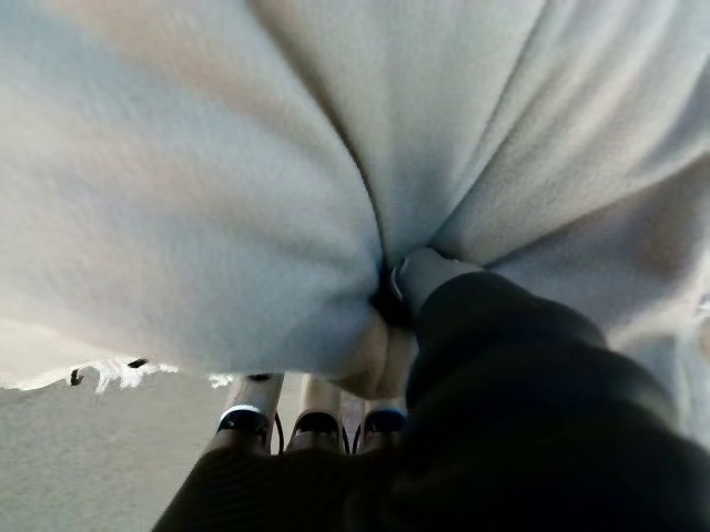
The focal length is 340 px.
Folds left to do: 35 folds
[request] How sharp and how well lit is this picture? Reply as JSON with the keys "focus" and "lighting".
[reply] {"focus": "soft and somewhat blurry", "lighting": "the fabric is lit but the lower part of the picture is very dark"}
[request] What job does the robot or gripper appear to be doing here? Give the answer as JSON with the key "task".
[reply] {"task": "gripping or handling a piece of cloth"}
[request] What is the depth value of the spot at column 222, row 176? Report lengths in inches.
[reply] 2.5 in
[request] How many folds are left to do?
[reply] There are 35 folds left to do.
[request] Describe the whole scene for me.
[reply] A large piece of pale, soft-looking fabric fills most of the view, with folds gathering towards a dark gripper part near the middle. White fringe shows along its edge at the lower left, above a plain greyish surface. More dark parts of the gripper take up the bottom of the picture.
